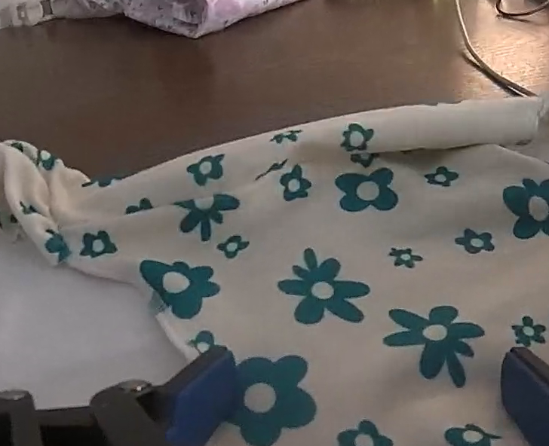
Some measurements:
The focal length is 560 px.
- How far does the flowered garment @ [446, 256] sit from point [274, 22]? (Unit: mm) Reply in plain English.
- 352 millimetres or so.
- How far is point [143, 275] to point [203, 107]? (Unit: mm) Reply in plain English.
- Close to 165 millimetres.
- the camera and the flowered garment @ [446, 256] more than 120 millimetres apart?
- yes
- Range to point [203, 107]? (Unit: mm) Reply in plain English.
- 341 millimetres from the camera.
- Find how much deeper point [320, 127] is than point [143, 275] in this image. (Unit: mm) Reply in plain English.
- My estimate is 34 millimetres.
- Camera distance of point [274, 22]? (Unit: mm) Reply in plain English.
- Its depth is about 485 millimetres.
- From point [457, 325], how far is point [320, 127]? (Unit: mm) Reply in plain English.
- About 107 millimetres apart.
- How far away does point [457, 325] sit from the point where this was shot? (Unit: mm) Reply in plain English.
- It's roughly 168 millimetres from the lens.
